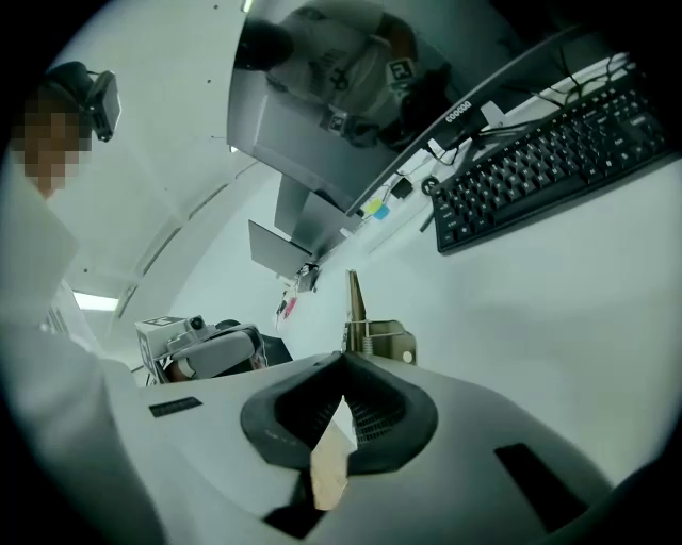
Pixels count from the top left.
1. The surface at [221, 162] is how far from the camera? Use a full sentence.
The camera sees the surface at [221, 162] at a depth of 2.571 m.
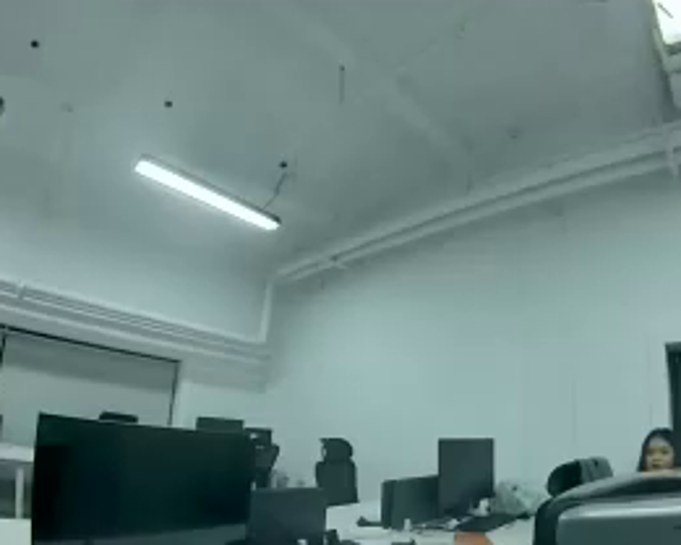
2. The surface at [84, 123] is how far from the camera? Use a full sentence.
The camera sees the surface at [84, 123] at a depth of 3.205 m.
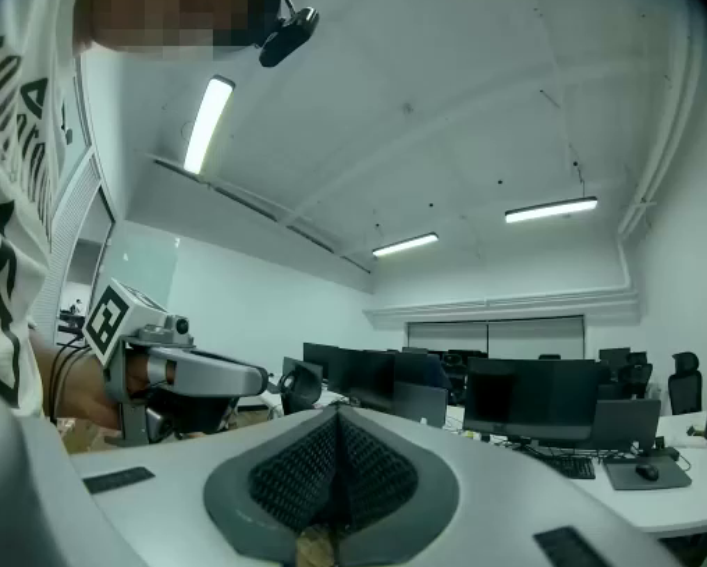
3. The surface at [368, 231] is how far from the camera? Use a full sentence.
The camera sees the surface at [368, 231] at a depth of 4.313 m.
